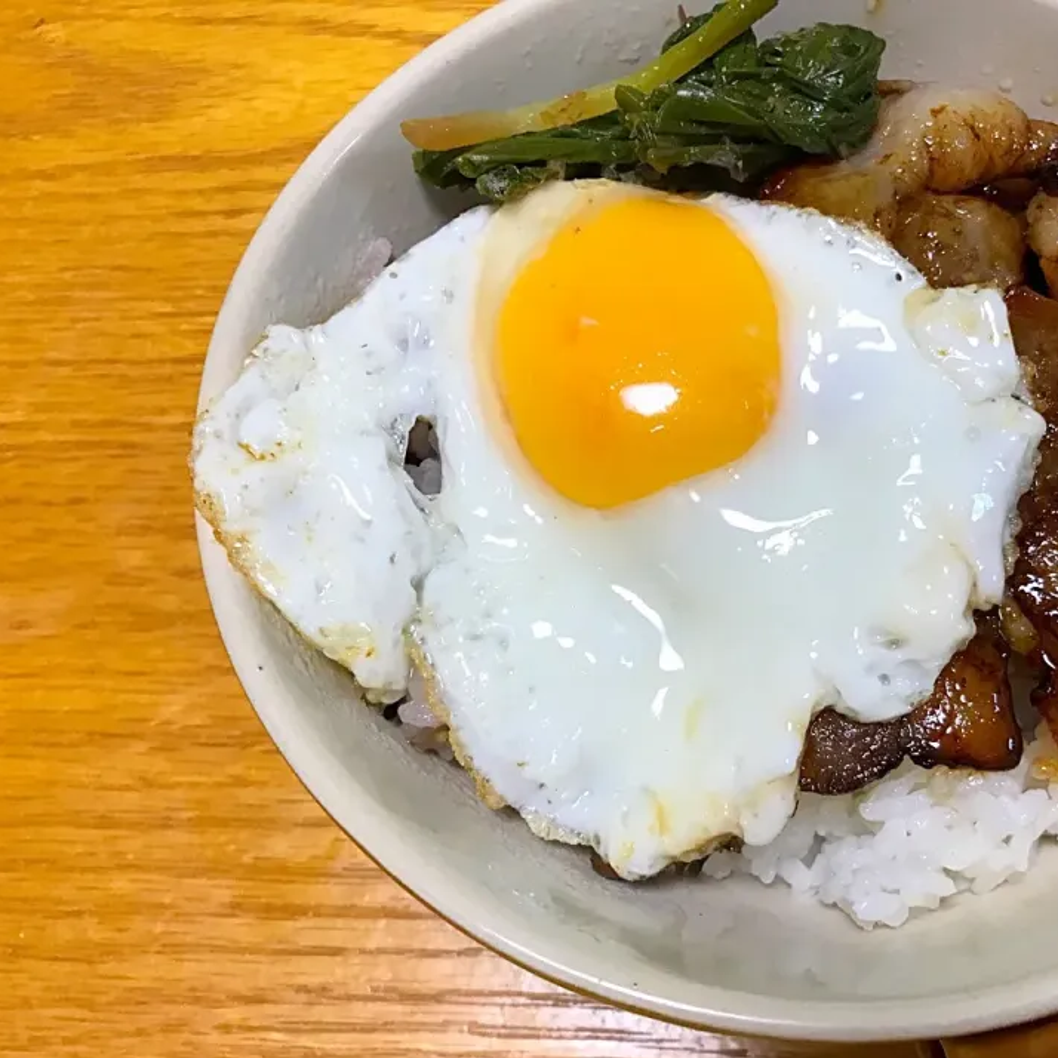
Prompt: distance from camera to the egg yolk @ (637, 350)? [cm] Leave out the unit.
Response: 20

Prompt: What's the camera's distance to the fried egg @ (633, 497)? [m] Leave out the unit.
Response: 0.21

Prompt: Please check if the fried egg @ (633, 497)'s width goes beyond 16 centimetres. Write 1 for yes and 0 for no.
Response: 0

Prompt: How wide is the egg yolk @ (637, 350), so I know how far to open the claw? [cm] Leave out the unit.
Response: 4

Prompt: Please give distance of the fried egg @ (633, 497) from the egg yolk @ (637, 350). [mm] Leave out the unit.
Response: 19

